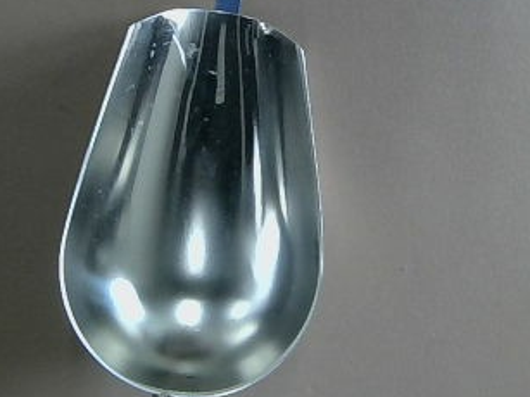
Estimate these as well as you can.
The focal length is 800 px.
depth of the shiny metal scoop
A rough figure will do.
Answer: 30 cm
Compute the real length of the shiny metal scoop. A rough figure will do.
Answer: 15 cm
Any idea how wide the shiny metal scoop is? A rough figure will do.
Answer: 10 cm
